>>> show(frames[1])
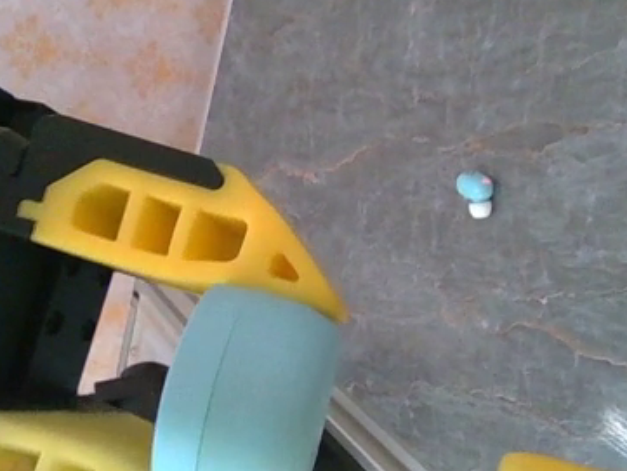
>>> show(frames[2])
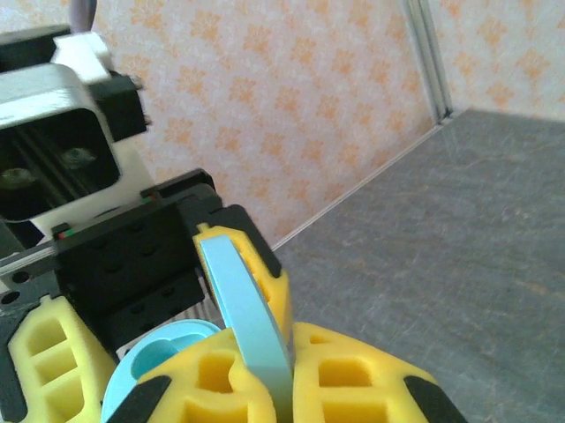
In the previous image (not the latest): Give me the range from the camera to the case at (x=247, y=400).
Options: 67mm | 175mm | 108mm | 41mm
108mm
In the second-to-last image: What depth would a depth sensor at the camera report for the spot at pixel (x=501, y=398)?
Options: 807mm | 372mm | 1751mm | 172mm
372mm
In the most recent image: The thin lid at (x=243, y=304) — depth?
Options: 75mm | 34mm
75mm
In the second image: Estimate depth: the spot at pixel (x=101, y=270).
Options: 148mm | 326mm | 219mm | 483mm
148mm
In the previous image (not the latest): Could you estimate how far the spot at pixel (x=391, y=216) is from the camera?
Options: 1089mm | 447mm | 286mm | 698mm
447mm
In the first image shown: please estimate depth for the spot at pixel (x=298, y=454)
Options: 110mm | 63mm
110mm
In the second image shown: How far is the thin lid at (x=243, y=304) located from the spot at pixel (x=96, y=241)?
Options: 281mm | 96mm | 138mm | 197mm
96mm
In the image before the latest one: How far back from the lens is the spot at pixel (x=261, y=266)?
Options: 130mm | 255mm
130mm
